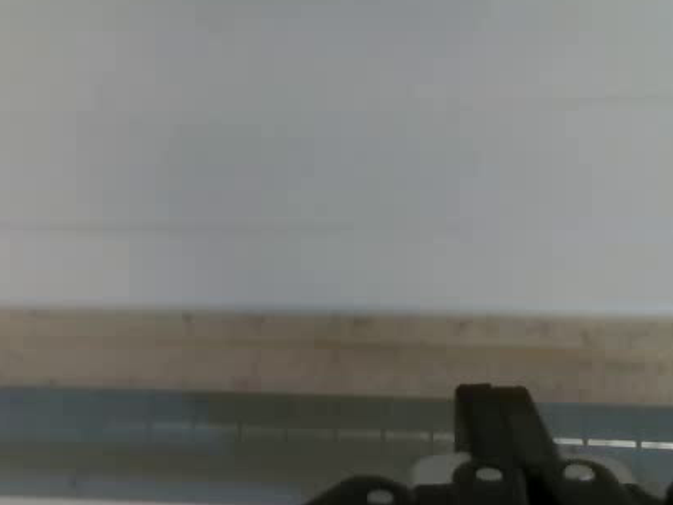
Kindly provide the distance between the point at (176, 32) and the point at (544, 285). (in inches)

Roughly 4.7 inches in a straight line.

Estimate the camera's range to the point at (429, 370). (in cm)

About 23.9 centimetres from the camera.

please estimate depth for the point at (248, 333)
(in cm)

The point at (248, 333) sits about 23.1 centimetres away.

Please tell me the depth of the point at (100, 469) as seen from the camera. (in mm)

Its depth is about 497 millimetres.

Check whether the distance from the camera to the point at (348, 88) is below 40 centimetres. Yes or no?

yes

